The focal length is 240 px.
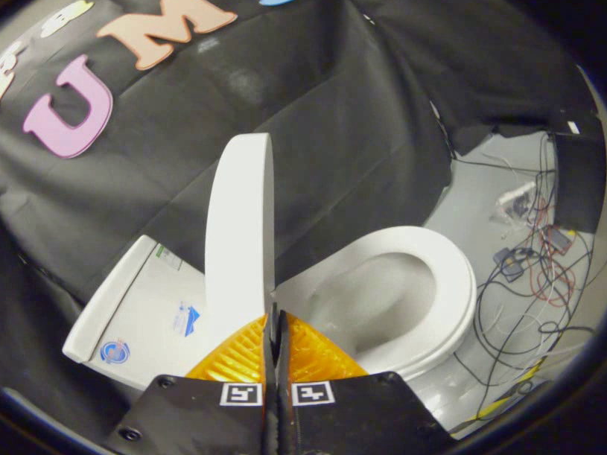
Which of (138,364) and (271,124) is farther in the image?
(271,124)

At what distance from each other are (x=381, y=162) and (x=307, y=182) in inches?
11.15

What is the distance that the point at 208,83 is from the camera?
51.5 cm

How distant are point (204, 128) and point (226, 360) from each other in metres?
0.64

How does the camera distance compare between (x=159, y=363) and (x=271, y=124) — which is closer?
(x=159, y=363)

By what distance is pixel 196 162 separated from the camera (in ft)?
1.92

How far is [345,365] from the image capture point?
0.284 ft

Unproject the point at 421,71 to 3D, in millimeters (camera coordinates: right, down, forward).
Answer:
(513, -731, 720)

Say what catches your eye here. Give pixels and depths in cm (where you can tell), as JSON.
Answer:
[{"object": "toilet lid", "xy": [240, 230]}, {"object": "tank", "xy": [135, 307], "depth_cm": 28.4}, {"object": "seat", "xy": [445, 271]}]

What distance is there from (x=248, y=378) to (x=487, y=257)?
702 millimetres

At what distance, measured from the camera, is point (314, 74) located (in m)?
0.62

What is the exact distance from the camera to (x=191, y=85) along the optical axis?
49.6cm

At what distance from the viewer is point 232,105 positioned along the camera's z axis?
567 millimetres

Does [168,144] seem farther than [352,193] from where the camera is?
No

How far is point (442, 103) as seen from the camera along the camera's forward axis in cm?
79.5

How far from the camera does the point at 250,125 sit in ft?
1.99

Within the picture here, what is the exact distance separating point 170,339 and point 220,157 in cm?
51.9

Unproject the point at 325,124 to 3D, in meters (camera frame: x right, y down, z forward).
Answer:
(0.074, -0.357, 0.682)
